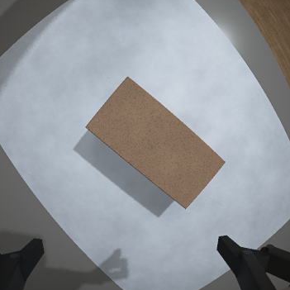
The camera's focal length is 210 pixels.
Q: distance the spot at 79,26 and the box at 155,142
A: 7 inches
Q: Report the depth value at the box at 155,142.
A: 8 inches
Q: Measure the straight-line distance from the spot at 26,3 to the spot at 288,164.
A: 18 inches
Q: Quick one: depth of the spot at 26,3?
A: 9 inches
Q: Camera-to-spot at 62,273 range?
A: 10 inches
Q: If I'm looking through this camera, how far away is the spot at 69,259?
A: 10 inches
